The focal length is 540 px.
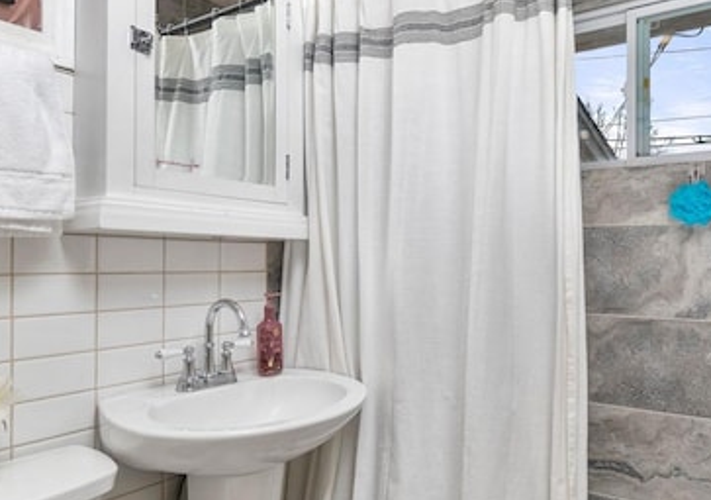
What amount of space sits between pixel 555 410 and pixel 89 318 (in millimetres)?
1090

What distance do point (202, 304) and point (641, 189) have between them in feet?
4.58

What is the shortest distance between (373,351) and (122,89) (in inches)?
34.0

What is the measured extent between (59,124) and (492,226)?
95 cm

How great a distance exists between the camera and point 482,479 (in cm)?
128

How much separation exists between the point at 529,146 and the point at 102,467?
1144 mm

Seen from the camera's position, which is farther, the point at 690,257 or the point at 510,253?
the point at 690,257

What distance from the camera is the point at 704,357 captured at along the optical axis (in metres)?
1.57

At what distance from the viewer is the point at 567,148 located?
127 centimetres

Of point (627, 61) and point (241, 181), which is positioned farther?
point (627, 61)

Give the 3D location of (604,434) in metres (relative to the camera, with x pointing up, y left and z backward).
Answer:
(-0.62, -0.84, -1.74)

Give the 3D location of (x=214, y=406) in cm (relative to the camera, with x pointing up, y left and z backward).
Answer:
(-39, 35, -135)

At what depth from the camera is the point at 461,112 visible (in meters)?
1.43

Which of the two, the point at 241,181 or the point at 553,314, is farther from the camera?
the point at 241,181

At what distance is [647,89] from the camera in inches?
72.6

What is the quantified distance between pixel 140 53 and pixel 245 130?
1.07 feet

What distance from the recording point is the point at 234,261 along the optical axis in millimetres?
1592

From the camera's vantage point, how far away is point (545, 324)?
49.6 inches

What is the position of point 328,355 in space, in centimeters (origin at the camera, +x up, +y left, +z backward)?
(-31, 7, -157)

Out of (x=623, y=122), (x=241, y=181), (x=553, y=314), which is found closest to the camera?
(x=553, y=314)

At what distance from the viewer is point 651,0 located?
182 cm

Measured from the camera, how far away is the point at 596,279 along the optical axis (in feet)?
5.84

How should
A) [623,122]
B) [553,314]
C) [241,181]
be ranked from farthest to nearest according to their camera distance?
[623,122]
[241,181]
[553,314]
